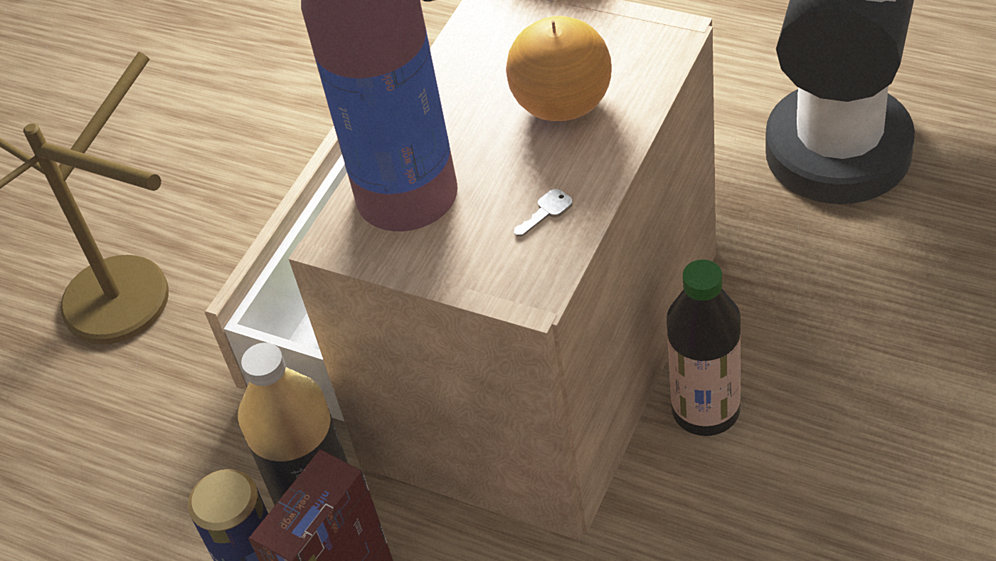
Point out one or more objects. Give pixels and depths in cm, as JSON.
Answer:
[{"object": "bottle", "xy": [704, 352], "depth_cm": 120.2}]

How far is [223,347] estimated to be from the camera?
4.302ft

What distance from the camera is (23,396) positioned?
1.406 m

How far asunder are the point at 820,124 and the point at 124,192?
2.265 feet

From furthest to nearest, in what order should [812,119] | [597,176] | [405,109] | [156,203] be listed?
[156,203] → [812,119] → [597,176] → [405,109]

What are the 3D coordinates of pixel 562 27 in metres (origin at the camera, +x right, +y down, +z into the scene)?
(0.047, -0.183, 1.117)

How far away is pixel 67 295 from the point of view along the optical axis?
145.9 centimetres

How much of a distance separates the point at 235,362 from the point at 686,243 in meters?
0.399

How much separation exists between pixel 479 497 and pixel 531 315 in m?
0.269

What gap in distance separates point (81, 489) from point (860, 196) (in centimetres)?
74.7

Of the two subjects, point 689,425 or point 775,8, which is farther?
point 775,8

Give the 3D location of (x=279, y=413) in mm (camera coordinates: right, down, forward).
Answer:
(-162, 99, 1147)

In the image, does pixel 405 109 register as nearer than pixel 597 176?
Yes

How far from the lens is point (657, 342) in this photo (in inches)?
51.08

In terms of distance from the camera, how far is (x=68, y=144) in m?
1.614

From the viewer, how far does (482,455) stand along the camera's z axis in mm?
1203

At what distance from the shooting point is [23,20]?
1.754m

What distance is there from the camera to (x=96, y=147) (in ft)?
5.267
